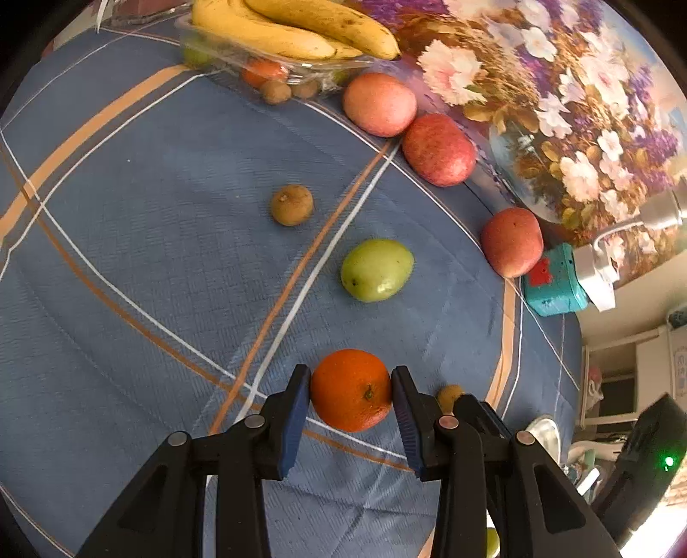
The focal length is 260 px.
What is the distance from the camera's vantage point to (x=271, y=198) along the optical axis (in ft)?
0.520

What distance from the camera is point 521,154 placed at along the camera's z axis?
0.227 m

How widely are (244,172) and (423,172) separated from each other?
0.553 ft

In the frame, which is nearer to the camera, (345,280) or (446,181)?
(345,280)

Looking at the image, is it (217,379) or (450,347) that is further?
(450,347)

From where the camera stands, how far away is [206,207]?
0.449ft

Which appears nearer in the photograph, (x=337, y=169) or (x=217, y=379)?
(x=217, y=379)

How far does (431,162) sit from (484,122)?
0.104m

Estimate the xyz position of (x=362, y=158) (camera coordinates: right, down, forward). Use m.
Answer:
(0.013, -0.124, 0.204)

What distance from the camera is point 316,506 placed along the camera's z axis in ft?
0.415

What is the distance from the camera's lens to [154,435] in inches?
3.81

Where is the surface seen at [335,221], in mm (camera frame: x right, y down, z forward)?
(-8, -55, 177)

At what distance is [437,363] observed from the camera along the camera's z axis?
0.633 feet

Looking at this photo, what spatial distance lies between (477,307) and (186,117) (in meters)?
0.301

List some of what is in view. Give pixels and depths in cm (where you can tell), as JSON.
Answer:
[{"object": "clear plastic box", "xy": [257, 56]}, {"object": "orange", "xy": [350, 389], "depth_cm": 10.5}, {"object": "green fruit", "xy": [377, 270], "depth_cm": 14.9}]

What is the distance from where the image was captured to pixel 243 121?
15.9 cm

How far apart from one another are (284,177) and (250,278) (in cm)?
7.9

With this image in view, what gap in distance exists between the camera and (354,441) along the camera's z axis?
5.89 inches
